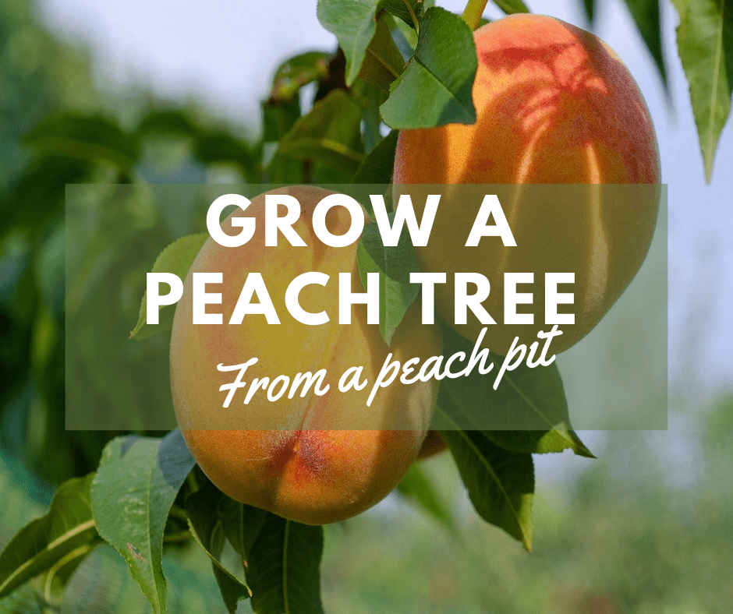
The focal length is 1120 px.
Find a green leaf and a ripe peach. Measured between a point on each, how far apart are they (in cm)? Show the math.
Green leaf: pixel (510, 404), depth ≈ 32.7 cm
Ripe peach: pixel (541, 143), depth ≈ 26.4 cm
Gap in the image plane ≈ 6.7 cm
Depth gap = 32.7 - 26.4 = 6.3 cm
Total distance = √(gap in the image plane² + depth gap²) = √(6.7² + 6.3²) = 9.2 cm
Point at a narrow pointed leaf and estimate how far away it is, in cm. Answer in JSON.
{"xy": [389, 274], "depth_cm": 27.1}
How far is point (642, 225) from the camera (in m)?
0.279
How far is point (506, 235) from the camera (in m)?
0.271
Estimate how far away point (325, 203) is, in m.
0.295
